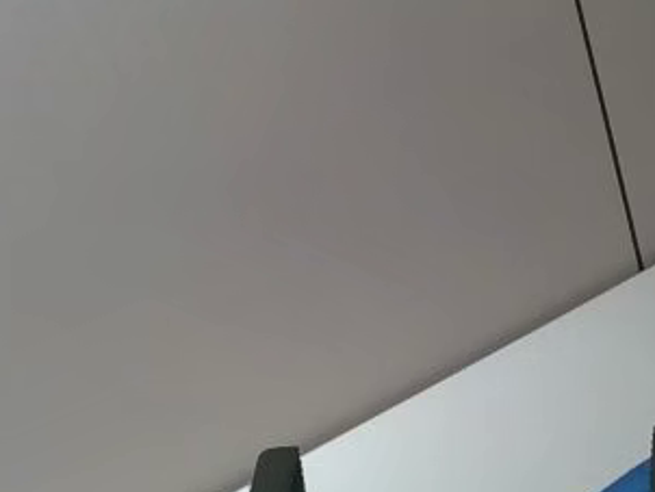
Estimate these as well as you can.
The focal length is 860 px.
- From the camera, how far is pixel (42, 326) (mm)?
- 488 mm.
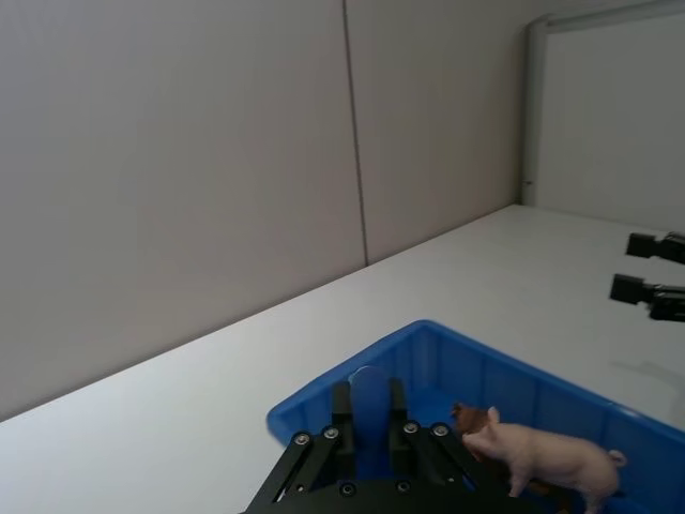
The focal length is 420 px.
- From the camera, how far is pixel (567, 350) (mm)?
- 442 mm.
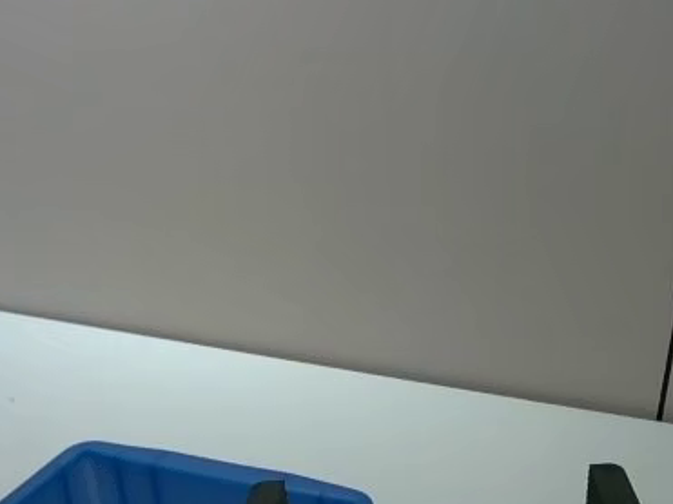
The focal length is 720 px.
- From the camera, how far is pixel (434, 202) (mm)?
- 561 mm.
